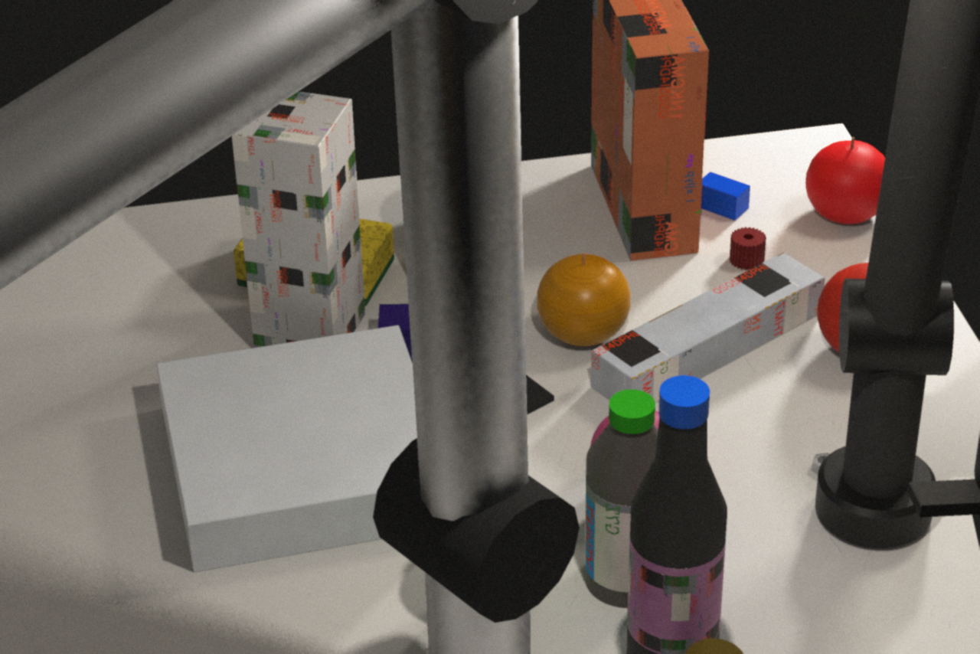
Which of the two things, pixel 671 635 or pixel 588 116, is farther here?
pixel 588 116

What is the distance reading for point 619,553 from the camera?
4.652 feet

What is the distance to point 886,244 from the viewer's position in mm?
1335

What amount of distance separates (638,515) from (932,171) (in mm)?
273

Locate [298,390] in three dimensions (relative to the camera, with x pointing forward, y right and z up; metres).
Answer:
(1.574, -0.141, -0.047)

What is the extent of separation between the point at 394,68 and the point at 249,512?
50.5 centimetres

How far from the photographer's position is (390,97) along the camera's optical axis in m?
3.814

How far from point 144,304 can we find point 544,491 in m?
0.624

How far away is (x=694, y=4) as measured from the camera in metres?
4.077

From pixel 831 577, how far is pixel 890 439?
10.4cm

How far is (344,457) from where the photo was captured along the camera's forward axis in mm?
1511

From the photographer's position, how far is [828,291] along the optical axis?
164.1 centimetres

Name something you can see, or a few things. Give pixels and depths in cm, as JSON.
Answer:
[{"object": "gear", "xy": [747, 248], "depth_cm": 175.0}]

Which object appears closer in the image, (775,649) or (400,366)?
(775,649)

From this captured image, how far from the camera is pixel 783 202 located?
6.051 feet

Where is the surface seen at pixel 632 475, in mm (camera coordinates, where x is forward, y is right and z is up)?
(1382, 92, -97)

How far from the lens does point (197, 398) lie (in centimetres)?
156.8

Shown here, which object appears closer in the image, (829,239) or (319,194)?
(319,194)
